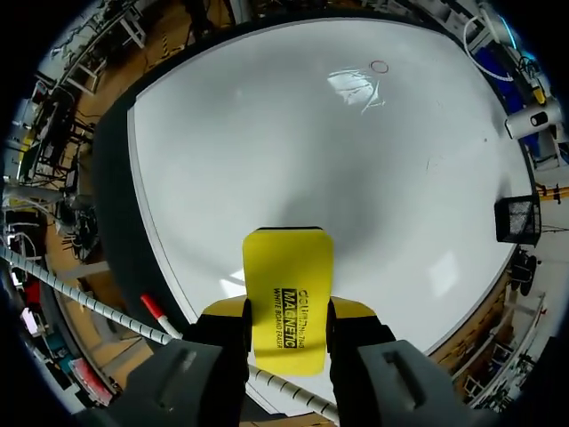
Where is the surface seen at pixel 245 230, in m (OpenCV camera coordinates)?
(-0.043, 0.013, 0.180)

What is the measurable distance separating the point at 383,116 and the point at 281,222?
6.90 inches

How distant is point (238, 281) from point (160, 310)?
130 millimetres

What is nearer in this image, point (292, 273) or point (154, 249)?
point (292, 273)

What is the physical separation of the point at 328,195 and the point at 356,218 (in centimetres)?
3.6

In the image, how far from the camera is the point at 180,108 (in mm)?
186

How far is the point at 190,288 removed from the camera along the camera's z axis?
0.179 meters

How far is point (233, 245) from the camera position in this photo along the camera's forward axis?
180 mm

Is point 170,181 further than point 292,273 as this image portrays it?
Yes

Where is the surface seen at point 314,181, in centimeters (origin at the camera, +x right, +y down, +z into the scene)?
(2.4, -3.6, 18.1)

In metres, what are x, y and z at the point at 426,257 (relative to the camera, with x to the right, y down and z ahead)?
(0.163, 0.047, 0.176)

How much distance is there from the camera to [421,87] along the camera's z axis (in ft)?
0.597

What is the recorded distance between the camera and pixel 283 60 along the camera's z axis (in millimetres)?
186

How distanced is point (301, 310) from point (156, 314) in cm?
21.3

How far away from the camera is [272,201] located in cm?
18.1

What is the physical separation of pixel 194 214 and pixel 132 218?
106 mm

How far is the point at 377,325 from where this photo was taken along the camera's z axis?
0.065 m

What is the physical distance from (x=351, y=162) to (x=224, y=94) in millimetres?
173

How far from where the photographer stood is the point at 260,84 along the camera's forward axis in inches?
7.29

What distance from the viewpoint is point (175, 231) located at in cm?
18.1
